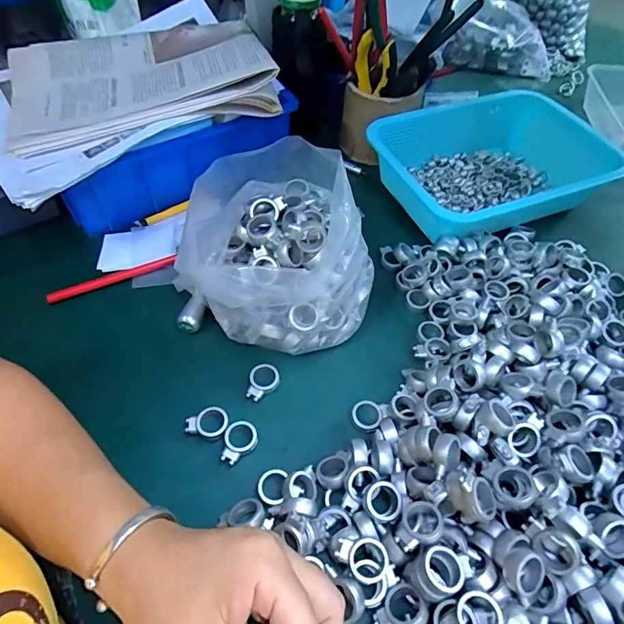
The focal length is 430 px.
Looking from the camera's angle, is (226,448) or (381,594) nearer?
(381,594)

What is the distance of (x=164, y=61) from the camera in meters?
0.509

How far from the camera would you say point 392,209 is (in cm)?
54.4

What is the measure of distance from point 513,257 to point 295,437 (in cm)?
29.4

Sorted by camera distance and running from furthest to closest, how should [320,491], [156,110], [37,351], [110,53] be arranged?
[110,53]
[156,110]
[37,351]
[320,491]

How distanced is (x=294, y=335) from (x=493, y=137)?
1.372ft

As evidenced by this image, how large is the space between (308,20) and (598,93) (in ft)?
1.569

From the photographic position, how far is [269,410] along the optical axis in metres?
0.368

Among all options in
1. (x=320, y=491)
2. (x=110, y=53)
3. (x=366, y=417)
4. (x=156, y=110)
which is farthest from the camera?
(x=110, y=53)

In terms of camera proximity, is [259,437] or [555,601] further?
[259,437]

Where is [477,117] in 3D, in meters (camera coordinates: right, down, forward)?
(0.216, -0.254, 0.561)

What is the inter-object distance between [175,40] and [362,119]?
10.02 inches

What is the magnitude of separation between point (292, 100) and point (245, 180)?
6.61 inches

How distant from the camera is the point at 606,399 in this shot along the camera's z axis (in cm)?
34.5

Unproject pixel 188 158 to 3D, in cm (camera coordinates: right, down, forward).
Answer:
(-13.8, -17.1, 48.0)

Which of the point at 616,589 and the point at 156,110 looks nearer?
the point at 616,589

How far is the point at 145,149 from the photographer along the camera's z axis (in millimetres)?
444

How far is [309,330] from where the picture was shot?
362 millimetres

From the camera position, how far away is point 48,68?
0.514 metres

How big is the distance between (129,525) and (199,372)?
179 mm

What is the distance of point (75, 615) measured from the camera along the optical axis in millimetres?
278

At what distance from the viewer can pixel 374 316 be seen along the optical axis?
1.432ft

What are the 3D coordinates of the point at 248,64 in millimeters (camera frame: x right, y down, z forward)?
(-64, -249, 433)
